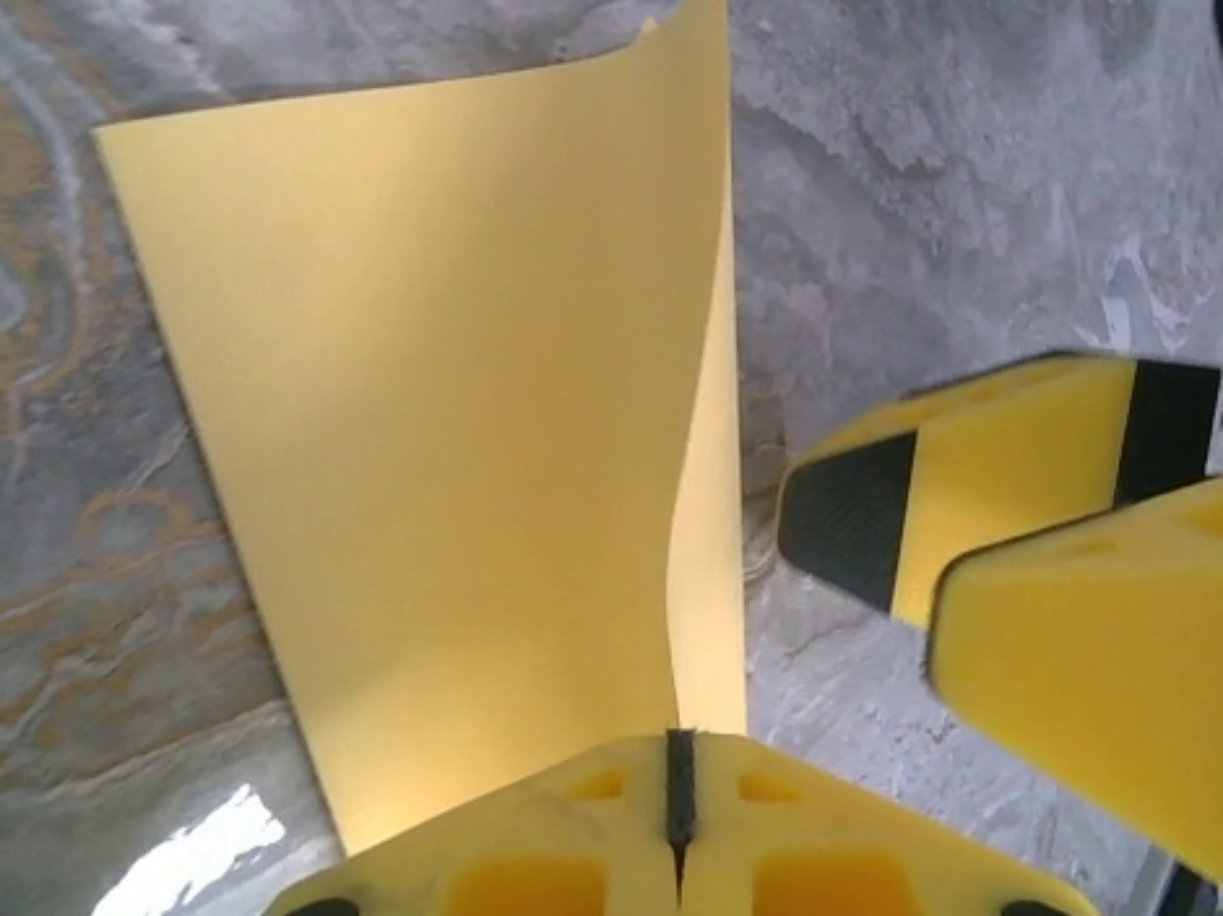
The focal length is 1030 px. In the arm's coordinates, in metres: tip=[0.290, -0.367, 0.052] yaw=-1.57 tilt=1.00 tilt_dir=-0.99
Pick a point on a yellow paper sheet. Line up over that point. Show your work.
Yellow paper sheet: pixel (446, 295)
Spot straight below the gripper: (422, 729)
Gap right in the picture ~ 0.001 m
Gap up in the picture ~ 0.050 m
Picture right, in the arm's axes = (cos(yaw), sin(yaw)) = (cos(-1.57), sin(-1.57)) = (0.001, -1.000)
Picture up, in the arm's axes = (-sin(yaw), cos(yaw)) = (1.000, 0.001)
Move = gap right * picture right + gap up * picture up = 0.001 * (0.001, -1.000) + 0.050 * (1.000, 0.001) = (0.050, -0.001) m
Goal = tip + move = (0.290, -0.367) + (0.050, -0.001) = (0.340, -0.368) m
Length of the move = sqrt(0.050**2 + (-0.001)**2) = 0.050 m
Lined up before moving (within 0.02 m)? 0.050 >= 0.02, so no
